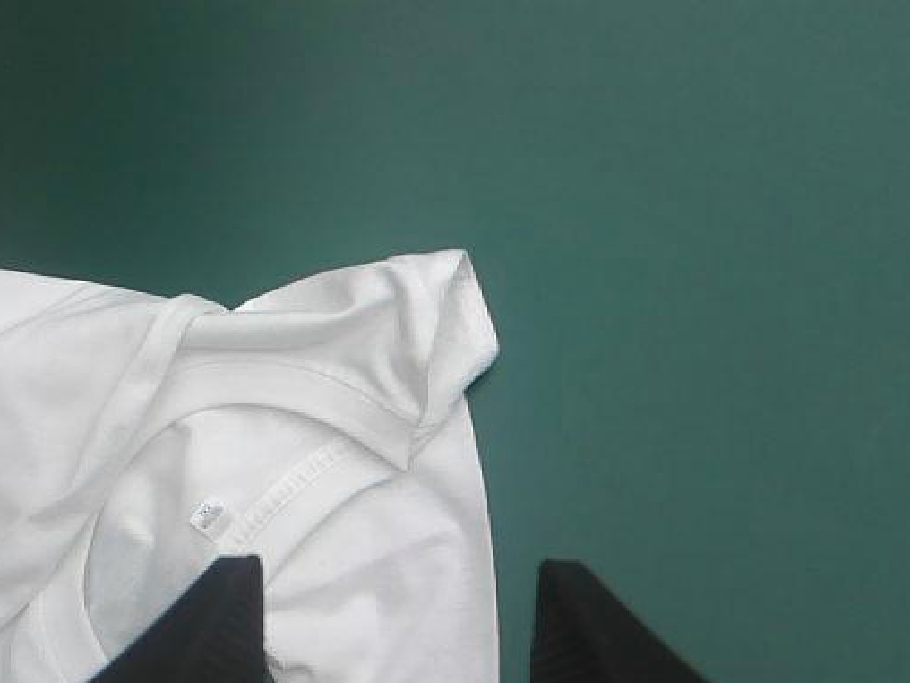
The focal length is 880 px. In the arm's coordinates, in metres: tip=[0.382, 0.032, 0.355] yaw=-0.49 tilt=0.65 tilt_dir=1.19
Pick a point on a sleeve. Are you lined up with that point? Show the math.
Sleeve: at (380, 601)
Spot straight below the gripper: (434, 642)
Gap right in the image: about -0.023 m
Gap up in the image: about 0.016 m
Image right, in the arm's axes = (cos(yaw), sin(yaw)) = (cos(-0.49), sin(-0.49)) = (0.882, -0.471)
Image up, in the arm's axes = (-sin(yaw), cos(yaw)) = (0.471, 0.882)
Move = gap right * image right + gap up * image up = -0.023 * (0.882, -0.471) + 0.016 * (0.471, 0.882) = (-0.013, 0.025) m
New position = tip + move = (0.382, 0.032) + (-0.013, 0.025) = (0.369, 0.057) m
Distance to move = sqrt((-0.013)^2 + 0.025^2) = 0.028 m
Lined up (within 0.02 m)? 0.028 >= 0.02, so no
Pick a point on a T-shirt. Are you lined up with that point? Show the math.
T-shirt: at (45, 449)
Spot straight below the gripper: (434, 642)
Gap right in the image: about -0.178 m
Gap up in the image: about 0.081 m
Image right, in the arm's axes = (cos(yaw), sin(yaw)) = (cos(-0.49), sin(-0.49)) = (0.882, -0.471)
Image up, in the arm's axes = (-sin(yaw), cos(yaw)) = (0.471, 0.882)
Move = gap right * image right + gap up * image up = -0.178 * (0.882, -0.471) + 0.081 * (0.471, 0.882) = (-0.119, 0.155) m
New position = tip + move = (0.382, 0.032) + (-0.119, 0.155) = (0.263, 0.187) m
Distance to move = sqrt((-0.119)^2 + 0.155^2) = 0.195 m
Lined up (within 0.02 m)? 0.195 >= 0.02, so no
